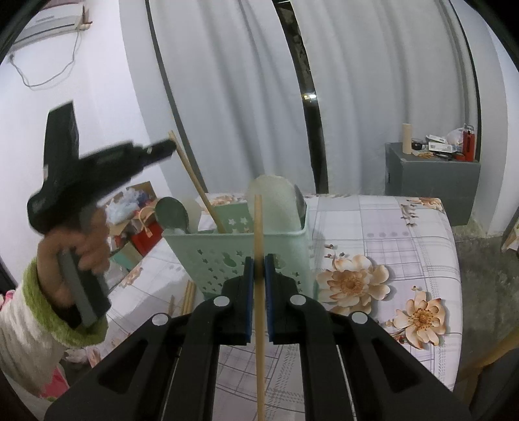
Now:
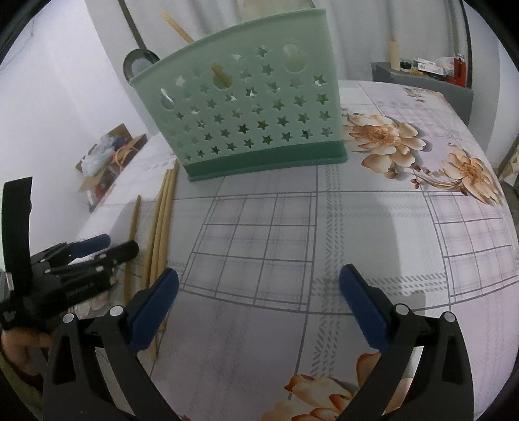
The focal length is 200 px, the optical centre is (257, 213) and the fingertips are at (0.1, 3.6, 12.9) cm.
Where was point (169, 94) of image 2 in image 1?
[192, 255]
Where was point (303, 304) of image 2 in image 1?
[259, 399]
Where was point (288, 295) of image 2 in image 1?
[252, 392]
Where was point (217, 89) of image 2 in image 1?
[226, 265]
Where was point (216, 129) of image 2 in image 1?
[224, 282]
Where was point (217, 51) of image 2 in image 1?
[226, 244]
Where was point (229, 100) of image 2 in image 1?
[234, 272]
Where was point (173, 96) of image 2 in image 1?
[195, 257]
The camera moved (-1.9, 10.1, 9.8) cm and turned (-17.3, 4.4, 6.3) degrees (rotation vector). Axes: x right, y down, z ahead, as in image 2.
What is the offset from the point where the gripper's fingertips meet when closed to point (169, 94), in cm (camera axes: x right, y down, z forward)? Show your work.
Same point in image 1: (192, 255)
Lens distortion: too large to triangulate
Depth by eye ≈ 14.8 cm
Right of the camera ≈ -8.2 cm
Down from the camera ≈ -11.1 cm
Offset = (right, down, depth) - fingertips = (-8.2, -11.1, 14.8) - (0.1, 3.6, 12.9) = (-8.3, -14.7, 1.9) cm
Between the fingers? no
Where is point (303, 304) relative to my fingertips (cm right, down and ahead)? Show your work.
Same point in image 1: (259, 399)
Lens distortion: too large to triangulate
Depth by eye ≈ 11.2 cm
Right of the camera ≈ 2.8 cm
Down from the camera ≈ 5.6 cm
Offset = (right, down, depth) - fingertips = (2.8, 5.6, 11.2) - (0.1, 3.6, 12.9) = (2.7, 2.0, -1.7) cm
Between the fingers? maybe
